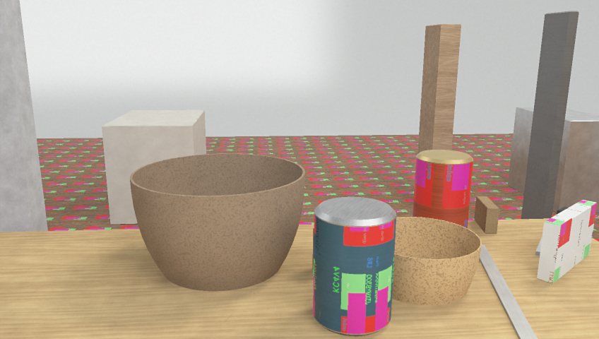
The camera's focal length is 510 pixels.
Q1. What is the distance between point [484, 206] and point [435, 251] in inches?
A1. ~5.8 inches.

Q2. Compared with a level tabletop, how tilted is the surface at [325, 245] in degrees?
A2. ~90 degrees.

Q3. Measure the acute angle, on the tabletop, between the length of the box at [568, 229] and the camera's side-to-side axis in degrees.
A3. ~43 degrees.

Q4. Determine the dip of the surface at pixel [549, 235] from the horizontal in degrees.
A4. ~90 degrees.

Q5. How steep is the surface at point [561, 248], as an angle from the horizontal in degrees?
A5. ~90 degrees.

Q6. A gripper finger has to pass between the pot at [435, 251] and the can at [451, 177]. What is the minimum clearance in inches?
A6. ~2.6 inches.

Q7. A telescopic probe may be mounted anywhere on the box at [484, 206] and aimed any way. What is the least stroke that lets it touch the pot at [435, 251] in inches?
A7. ~5.2 inches.

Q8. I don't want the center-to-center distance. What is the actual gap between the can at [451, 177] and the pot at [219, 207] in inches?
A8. ~6.7 inches.

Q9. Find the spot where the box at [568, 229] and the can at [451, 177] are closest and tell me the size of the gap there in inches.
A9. ~4.6 inches.

